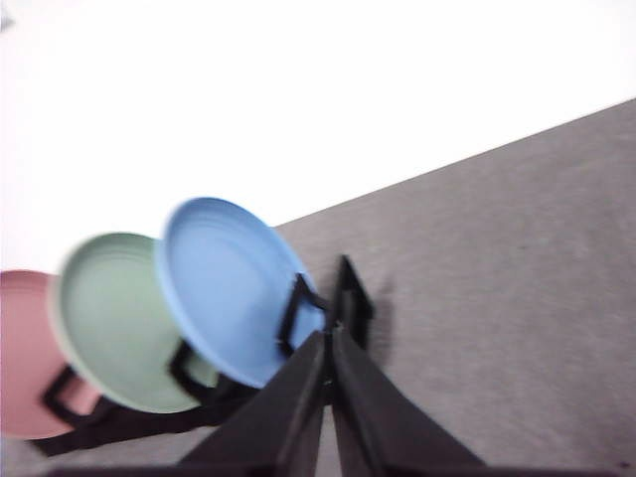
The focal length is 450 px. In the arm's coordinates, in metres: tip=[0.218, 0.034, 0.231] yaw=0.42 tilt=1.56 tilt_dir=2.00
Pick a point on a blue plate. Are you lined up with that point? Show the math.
Blue plate: at (234, 288)
Going straight down, the gripper lands: below the image
Offset right in the image ≈ -0.141 m
Offset up in the image ≈ 0.281 m
Image right, in the arm's axes = (cos(yaw), sin(yaw)) = (cos(0.42), sin(0.42)) = (0.913, 0.408)
Image up, in the arm's axes = (-sin(yaw), cos(yaw)) = (-0.408, 0.913)
Move = offset right · image right + offset up · image up = -0.141 · (0.913, 0.408) + 0.281 · (-0.408, 0.913) = (-0.243, 0.199) m
New position = tip + move = (0.218, 0.034) + (-0.243, 0.199) = (-0.025, 0.233) m
Distance to move = √((-0.243)² + 0.199²) = 0.314 m
Lined up (within 0.02 m)? 0.314 ≥ 0.02, so no
